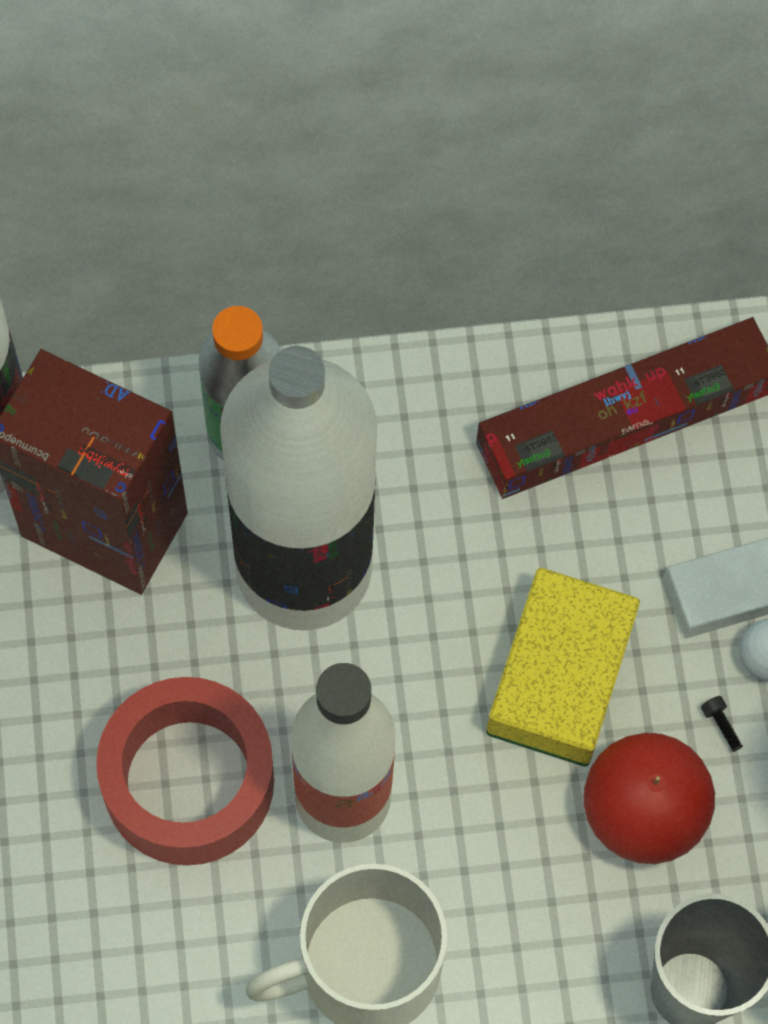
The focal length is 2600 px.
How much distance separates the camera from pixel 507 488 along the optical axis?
1.676 metres

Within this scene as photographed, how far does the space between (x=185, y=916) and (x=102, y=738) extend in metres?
0.121

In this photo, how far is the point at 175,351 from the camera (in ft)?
7.127

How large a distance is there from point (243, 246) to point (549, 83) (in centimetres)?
30.4

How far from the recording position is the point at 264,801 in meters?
1.582

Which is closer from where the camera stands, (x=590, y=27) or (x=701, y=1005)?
(x=701, y=1005)

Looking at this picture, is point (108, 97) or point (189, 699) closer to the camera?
point (189, 699)

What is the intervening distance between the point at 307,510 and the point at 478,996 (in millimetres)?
335

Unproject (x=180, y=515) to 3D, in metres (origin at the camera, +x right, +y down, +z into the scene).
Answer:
(-0.130, 0.002, 1.667)

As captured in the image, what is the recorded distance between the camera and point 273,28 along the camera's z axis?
1.713 m

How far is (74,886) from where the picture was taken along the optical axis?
62.92 inches

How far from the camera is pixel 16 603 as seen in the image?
166.2 centimetres

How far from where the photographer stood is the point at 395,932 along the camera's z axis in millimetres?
1587

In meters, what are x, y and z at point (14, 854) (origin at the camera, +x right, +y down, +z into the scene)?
(-0.228, 0.211, 1.605)

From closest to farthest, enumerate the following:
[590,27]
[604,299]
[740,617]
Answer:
[740,617], [590,27], [604,299]

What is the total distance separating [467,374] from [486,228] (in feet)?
1.086

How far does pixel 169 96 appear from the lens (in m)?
1.779
